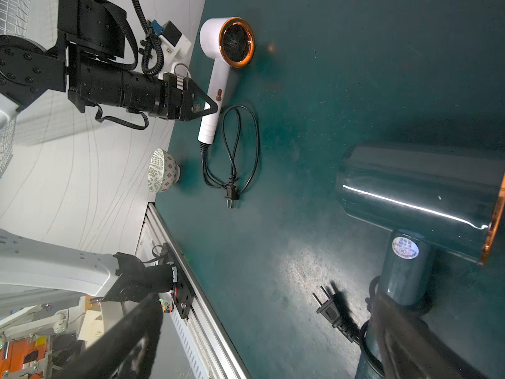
Q: Given the gripper's current pointing direction, how far ahead of the fingertips is the hair dryer? Roughly is fine.
A: ~42 cm
Q: Relative to the claw's center line in the wrist camera, how far up or down is the hair dryer? Roughly is fine.
A: 14 cm up
Q: How far laterally do the gripper fingers have to travel to be aligned with the hair dryer? Roughly is fine.
A: 8 cm left
